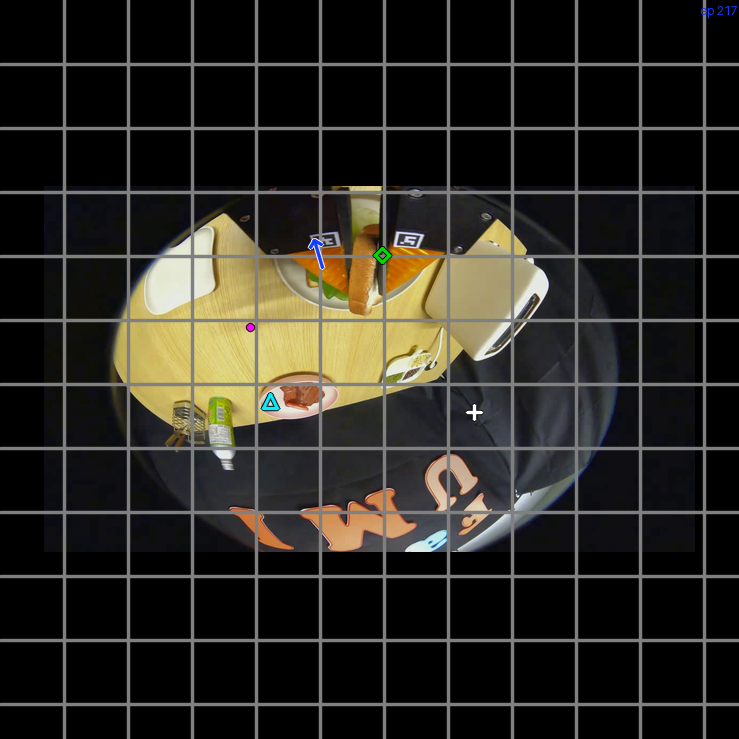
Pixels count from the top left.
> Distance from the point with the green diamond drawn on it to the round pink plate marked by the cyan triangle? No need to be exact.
47 cm
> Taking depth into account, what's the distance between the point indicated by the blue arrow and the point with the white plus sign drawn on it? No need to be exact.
112 cm
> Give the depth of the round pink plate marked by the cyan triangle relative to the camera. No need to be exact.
41 cm
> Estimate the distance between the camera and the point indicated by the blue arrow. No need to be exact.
6 cm
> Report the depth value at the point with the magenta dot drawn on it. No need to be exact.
22 cm
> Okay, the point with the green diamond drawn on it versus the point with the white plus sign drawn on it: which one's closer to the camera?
The point with the green diamond drawn on it
